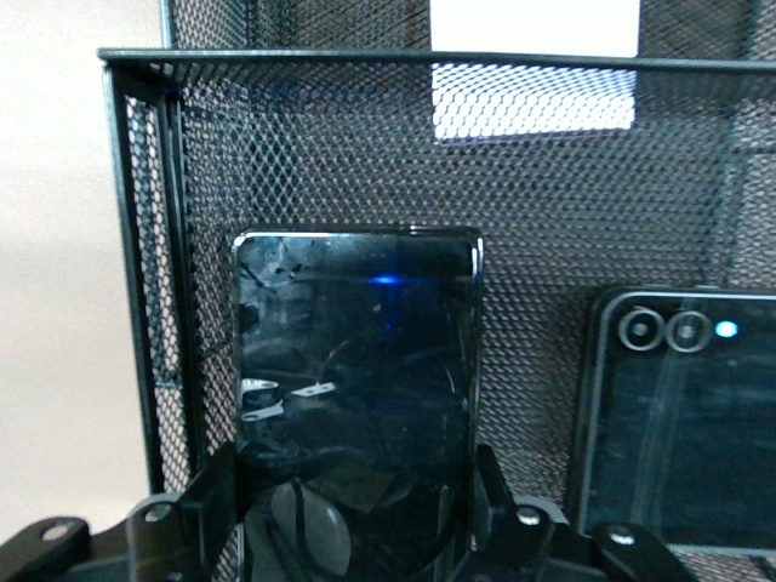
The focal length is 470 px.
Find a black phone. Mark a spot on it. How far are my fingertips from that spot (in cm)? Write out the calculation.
Where the fingertips would meet: pixel (360, 463), depth: about 16.4 cm
Black phone: pixel (357, 320), depth: about 13.2 cm
Ahead = object depth - fingertip depth = 13.2 - 16.4 = -3.2 cm
Right of the fingertips: about 0.1 cm
Down from the fingertips: about -5.2 cm
Distance = sqrt(ahead^2 + right^2 + down^2) = sqrt((-3.2)^2 + 0.1^2 + (-5.2)^2) = 6.1 cm
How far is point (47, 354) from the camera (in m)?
0.29
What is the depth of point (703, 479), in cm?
15.1
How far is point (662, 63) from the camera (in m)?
0.14
